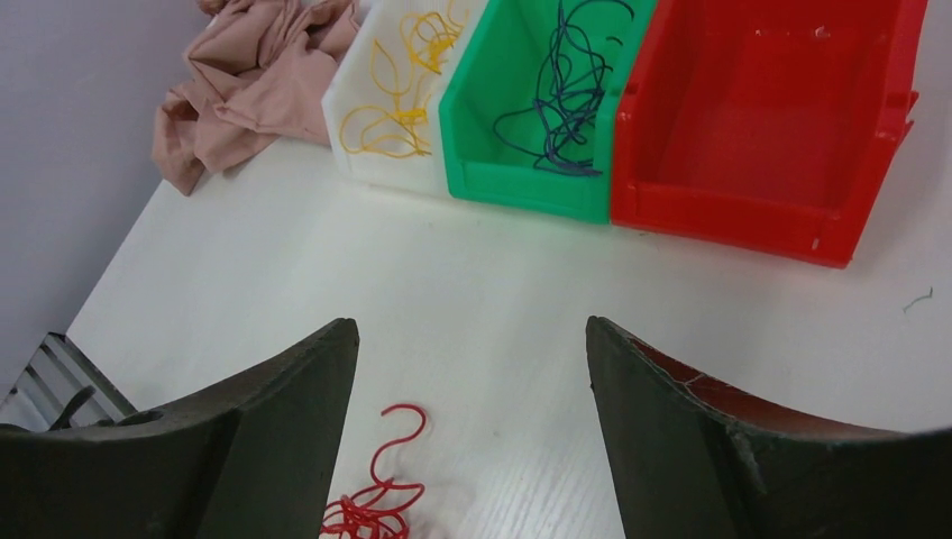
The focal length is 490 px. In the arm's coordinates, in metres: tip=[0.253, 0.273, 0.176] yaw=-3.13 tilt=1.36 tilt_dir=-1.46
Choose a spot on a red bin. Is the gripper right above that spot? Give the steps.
Red bin: pixel (768, 100)
Where the gripper would land: (594, 410)
Offset right in the image ~ 0.134 m
Offset up in the image ~ 0.180 m
Image right, in the arm's axes = (cos(yaw), sin(yaw)) = (cos(-3.13), sin(-3.13)) = (-1.000, -0.012)
Image up, in the arm's axes = (-sin(yaw), cos(yaw)) = (0.012, -1.000)
Move = offset right * image right + offset up * image up = 0.134 * (-1.000, -0.012) + 0.180 * (0.012, -1.000) = (-0.132, -0.182) m
Goal = tip + move = (0.253, 0.273) + (-0.132, -0.182) = (0.121, 0.091) m
Distance to move = sqrt((-0.132)**2 + (-0.182)**2) = 0.225 m
Lined up (within 0.02 m)? 0.225 >= 0.02, so no
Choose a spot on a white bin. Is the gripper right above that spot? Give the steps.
White bin: pixel (414, 173)
Where the gripper would land: (594, 410)
Offset right in the image ~ -0.107 m
Offset up in the image ~ 0.177 m
Image right, in the arm's axes = (cos(yaw), sin(yaw)) = (cos(-3.13), sin(-3.13)) = (-1.000, -0.012)
Image up, in the arm's axes = (-sin(yaw), cos(yaw)) = (0.012, -1.000)
Move = offset right * image right + offset up * image up = -0.107 * (-1.000, -0.012) + 0.177 * (0.012, -1.000) = (0.109, -0.176) m
Goal = tip + move = (0.253, 0.273) + (0.109, -0.176) = (0.362, 0.097) m
Distance to move = sqrt(0.109**2 + (-0.176)**2) = 0.207 m
Lined up (within 0.02 m)? 0.207 >= 0.02, so no
